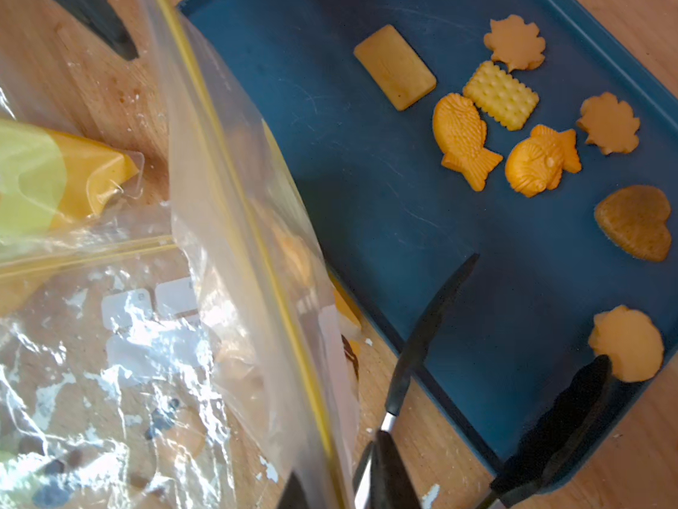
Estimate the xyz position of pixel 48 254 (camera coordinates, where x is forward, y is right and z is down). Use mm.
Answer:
(242, -170, -1)

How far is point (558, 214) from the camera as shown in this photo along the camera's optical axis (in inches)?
10.80

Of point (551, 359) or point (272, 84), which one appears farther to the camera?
point (272, 84)

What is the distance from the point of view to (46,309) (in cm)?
24.2

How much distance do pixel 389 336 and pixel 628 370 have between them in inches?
5.62

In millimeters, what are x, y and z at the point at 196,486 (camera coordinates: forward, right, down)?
(239, -80, 120)

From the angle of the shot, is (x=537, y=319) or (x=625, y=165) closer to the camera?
(x=537, y=319)

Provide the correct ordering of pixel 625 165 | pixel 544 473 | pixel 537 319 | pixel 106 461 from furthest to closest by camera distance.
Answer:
pixel 625 165 → pixel 537 319 → pixel 106 461 → pixel 544 473

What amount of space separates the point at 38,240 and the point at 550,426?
31.3 cm

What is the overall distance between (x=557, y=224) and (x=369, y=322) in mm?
144

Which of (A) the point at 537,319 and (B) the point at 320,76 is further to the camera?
(B) the point at 320,76

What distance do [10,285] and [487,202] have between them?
29.4 cm

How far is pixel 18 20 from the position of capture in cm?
29.0

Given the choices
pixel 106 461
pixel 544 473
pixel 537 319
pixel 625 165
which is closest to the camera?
pixel 544 473

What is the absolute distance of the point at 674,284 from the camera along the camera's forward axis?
270 mm

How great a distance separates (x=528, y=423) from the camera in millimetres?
251

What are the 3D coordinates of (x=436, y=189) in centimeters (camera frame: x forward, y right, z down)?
(27.4, 6.7, -4.2)

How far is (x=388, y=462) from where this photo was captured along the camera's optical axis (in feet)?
0.281

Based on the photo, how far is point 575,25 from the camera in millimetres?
301

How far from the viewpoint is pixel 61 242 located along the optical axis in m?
0.244

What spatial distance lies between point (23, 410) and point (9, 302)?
0.187ft

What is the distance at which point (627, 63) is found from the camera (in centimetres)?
29.2

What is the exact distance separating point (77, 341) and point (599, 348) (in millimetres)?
312
